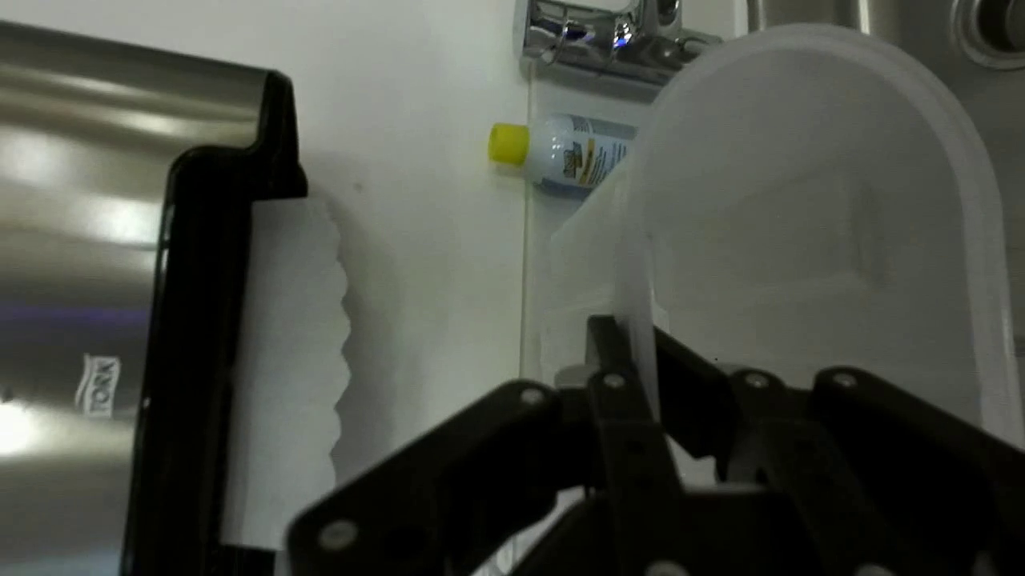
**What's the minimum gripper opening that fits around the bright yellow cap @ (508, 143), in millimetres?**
32 millimetres

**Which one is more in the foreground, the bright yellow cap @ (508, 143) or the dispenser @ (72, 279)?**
The dispenser

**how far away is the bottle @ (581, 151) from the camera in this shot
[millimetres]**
482 millimetres

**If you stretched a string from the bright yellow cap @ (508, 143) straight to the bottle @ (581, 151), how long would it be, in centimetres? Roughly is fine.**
6 centimetres

